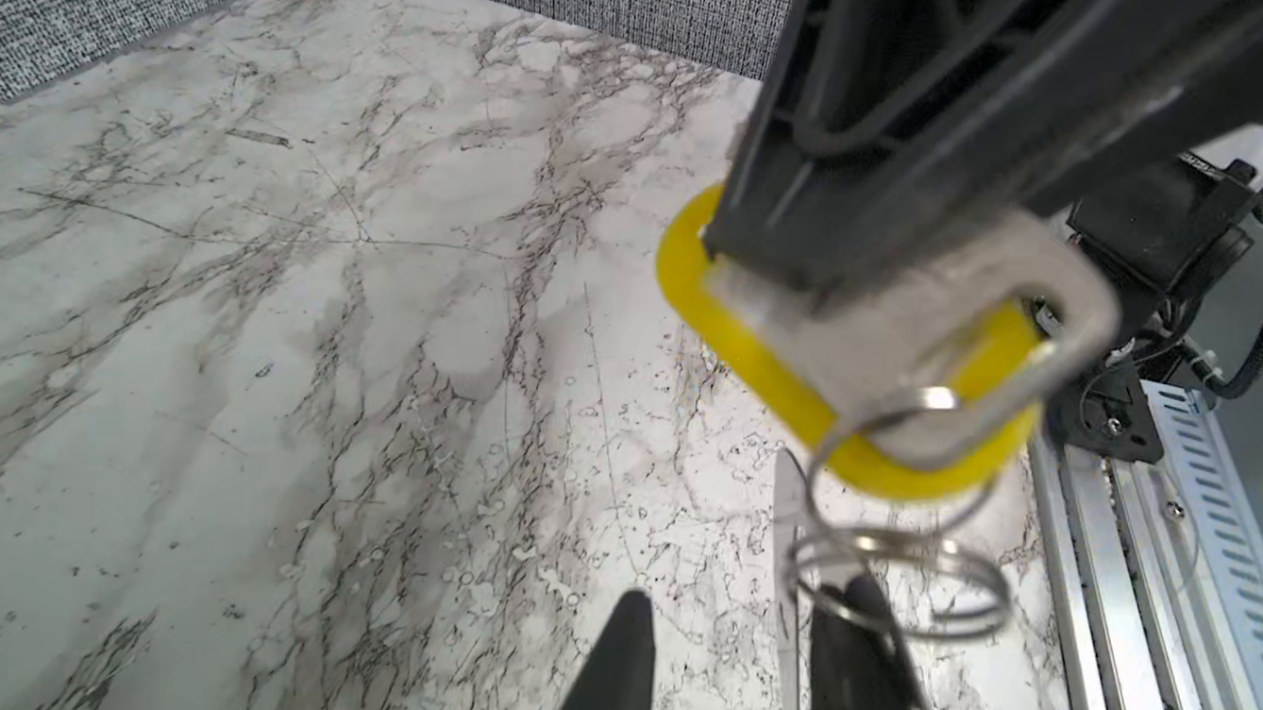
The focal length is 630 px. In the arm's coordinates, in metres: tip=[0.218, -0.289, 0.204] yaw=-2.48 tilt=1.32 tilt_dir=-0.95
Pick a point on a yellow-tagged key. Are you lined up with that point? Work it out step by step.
Yellow-tagged key: pixel (737, 346)
Going straight down, the gripper lands at: (722, 628)
Error right in the picture ≈ -0.007 m (as if seen from straight overhead; perspective puts the point's pixel right of the landing spot)
Error up in the picture ≈ 0.008 m
Picture right, in the arm's axes = (cos(yaw), sin(yaw)) = (cos(-2.48), sin(-2.48)) = (-0.789, -0.614)
Picture up, in the arm's axes = (-sin(yaw), cos(yaw)) = (0.614, -0.789)
Move = error right × picture right + error up × picture up = -0.007 × (-0.789, -0.614) + 0.008 × (0.614, -0.789) = (0.010, -0.002) m
New position = tip + move = (0.218, -0.289) + (0.010, -0.002) = (0.228, -0.291) m
Length of the move = √(0.010² + (-0.002)²) = 0.010 m
Lined up (within 0.02 m)? 0.010 < 0.02, so yes
